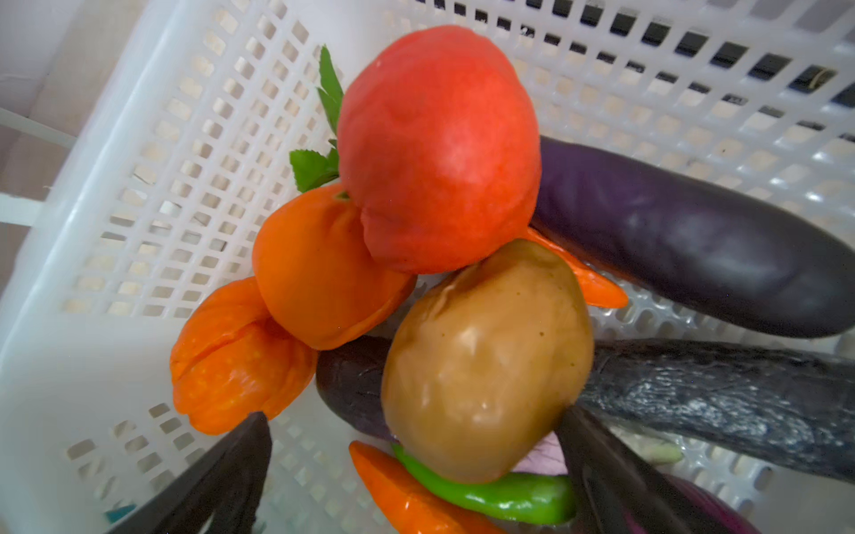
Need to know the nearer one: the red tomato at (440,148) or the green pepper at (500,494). The red tomato
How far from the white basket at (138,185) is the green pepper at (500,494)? 0.207 meters
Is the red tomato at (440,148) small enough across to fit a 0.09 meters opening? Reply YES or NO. YES
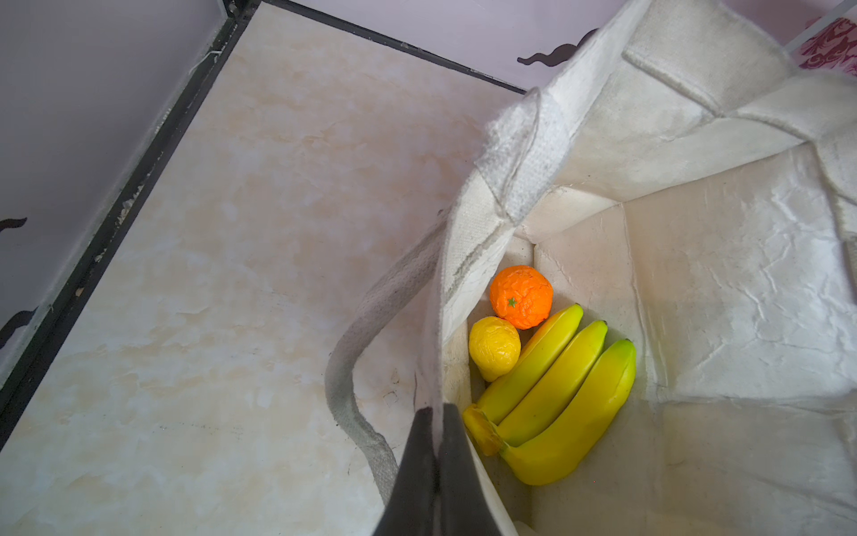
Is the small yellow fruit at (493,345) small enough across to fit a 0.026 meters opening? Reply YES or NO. NO
